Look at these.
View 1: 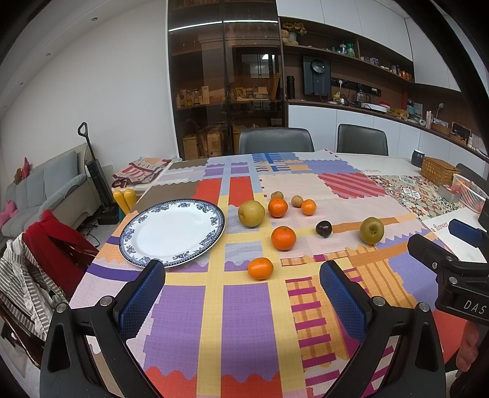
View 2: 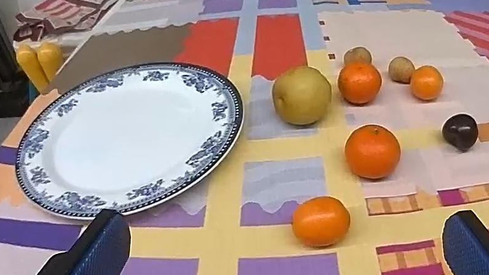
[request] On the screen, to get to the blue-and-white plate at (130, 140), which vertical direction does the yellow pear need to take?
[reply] down
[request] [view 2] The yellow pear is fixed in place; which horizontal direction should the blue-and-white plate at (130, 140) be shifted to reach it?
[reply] right
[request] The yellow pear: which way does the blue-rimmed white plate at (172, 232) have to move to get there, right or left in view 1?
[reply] right
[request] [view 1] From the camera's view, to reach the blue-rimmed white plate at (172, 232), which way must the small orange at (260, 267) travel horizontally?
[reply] left
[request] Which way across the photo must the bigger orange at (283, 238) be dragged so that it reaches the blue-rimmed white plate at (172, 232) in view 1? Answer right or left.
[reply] left
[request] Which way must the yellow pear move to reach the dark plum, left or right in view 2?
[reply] right
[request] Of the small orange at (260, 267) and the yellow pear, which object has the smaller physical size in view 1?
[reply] small orange
